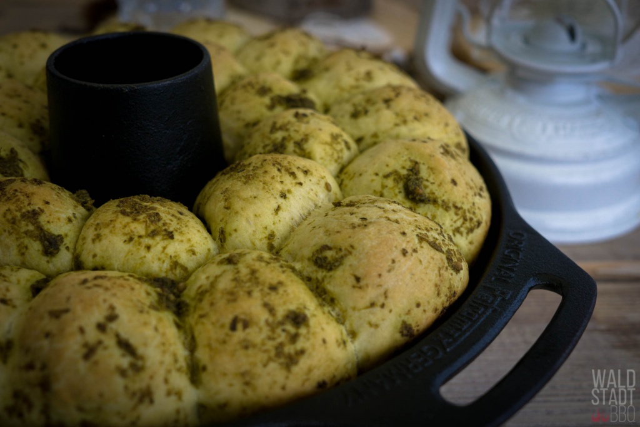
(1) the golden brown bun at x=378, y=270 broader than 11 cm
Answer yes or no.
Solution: No.
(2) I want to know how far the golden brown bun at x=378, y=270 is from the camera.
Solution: 33.3 cm.
